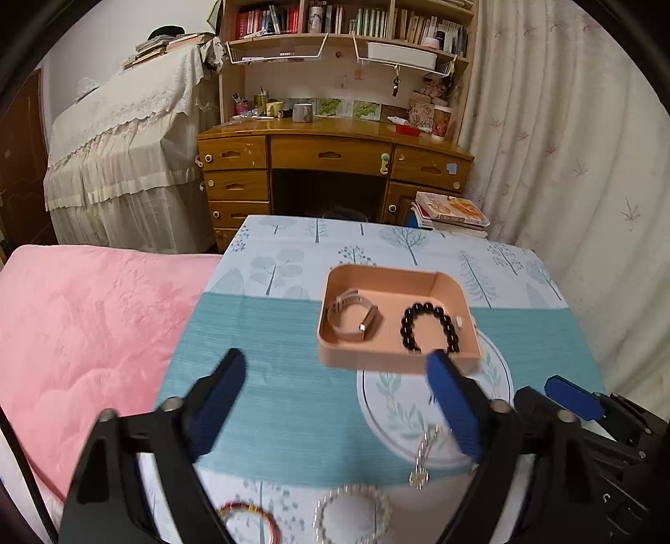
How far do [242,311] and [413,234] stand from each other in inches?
13.44

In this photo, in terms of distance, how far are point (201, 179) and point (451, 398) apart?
1.354 meters

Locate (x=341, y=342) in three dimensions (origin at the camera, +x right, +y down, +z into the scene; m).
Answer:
(0.009, 0.068, 0.293)

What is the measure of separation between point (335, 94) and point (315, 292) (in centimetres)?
134.2

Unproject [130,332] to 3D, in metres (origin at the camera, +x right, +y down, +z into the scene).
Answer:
(-0.421, 0.102, 0.407)

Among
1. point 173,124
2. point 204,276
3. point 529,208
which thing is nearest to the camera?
point 204,276

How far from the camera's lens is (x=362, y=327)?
0.283 meters

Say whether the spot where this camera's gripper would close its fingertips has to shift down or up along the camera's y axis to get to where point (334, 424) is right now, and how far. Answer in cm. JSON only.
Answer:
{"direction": "down", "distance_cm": 10.4}

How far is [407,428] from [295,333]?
17.0 cm

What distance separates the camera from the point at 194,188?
108.9 centimetres

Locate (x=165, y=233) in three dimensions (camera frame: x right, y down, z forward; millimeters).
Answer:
(-870, -260, 1109)

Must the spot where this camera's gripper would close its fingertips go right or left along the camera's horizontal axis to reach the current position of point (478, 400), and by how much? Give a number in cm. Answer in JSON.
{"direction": "right", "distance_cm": 4.9}

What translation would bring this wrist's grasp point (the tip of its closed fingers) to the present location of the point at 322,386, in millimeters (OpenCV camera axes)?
(-12, 73, 127)

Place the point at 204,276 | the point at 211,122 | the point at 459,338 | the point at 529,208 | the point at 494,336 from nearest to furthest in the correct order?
the point at 459,338
the point at 494,336
the point at 204,276
the point at 529,208
the point at 211,122

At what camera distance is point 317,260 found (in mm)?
403

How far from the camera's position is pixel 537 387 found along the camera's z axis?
24.7cm

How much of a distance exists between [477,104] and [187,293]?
1305 mm

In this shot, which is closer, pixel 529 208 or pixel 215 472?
pixel 215 472

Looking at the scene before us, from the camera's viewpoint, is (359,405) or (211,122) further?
(211,122)

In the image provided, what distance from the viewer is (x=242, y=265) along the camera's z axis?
384 millimetres

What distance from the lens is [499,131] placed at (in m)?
0.709

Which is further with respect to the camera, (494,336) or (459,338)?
(494,336)

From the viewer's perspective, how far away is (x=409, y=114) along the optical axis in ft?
3.716

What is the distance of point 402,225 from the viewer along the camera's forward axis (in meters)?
1.126

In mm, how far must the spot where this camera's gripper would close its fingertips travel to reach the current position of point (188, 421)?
81

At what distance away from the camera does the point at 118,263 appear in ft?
1.788

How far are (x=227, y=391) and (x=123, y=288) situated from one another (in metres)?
0.622
